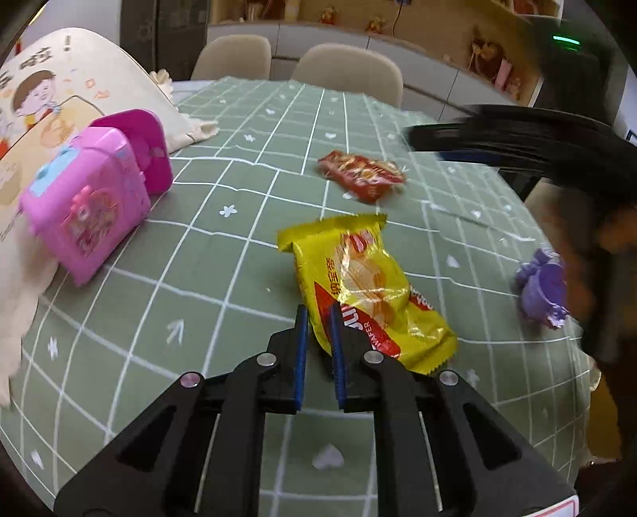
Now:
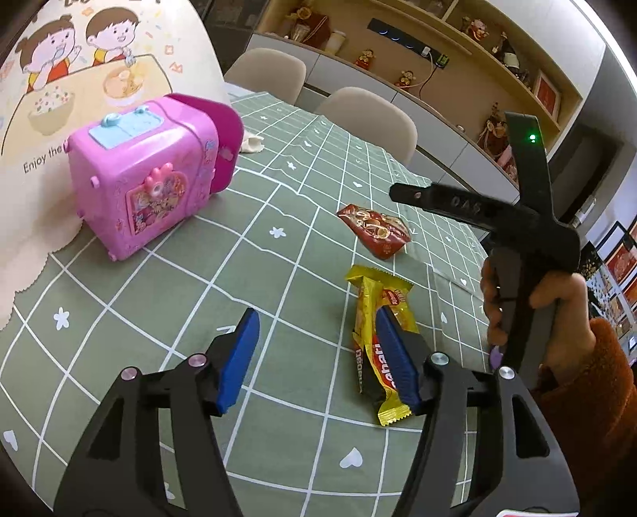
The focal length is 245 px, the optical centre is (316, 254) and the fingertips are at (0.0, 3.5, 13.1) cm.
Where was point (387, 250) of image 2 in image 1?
[372, 193]
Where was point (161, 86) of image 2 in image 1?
[93, 117]
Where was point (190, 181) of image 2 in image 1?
[118, 193]
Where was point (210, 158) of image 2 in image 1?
[128, 165]
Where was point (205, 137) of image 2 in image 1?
[115, 149]
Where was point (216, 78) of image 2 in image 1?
[145, 87]
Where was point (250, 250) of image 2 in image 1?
[198, 238]
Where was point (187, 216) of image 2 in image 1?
[137, 223]
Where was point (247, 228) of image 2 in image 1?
[195, 216]
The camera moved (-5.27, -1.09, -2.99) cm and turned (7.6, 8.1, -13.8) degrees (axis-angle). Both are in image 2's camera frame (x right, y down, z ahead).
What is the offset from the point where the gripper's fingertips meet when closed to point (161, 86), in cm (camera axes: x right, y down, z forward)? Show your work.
Same point in image 1: (93, 117)
Lens distortion: too large to triangulate
Estimated depth ~ 14.3 cm
Right of the camera ~ -13.6 cm
Down from the camera ~ -14.7 cm
Offset = (right, down, depth) - fingertips = (-13.6, -14.7, 14.3) - (0.0, 3.5, 13.1) = (-13.6, -18.2, 1.2) cm
Would closing now pinch that exact spot? no
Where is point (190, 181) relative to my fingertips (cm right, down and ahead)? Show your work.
Same point in image 1: (118, 193)
Lens distortion: too large to triangulate
Estimated depth ~ 13.2 cm
Right of the camera ~ -7.8 cm
Down from the camera ~ -4.5 cm
Offset = (right, down, depth) - fingertips = (-7.8, -4.5, 13.2) - (0.0, 3.5, 13.1) = (-7.8, -8.0, 0.1) cm
Would closing now pinch that exact spot? no
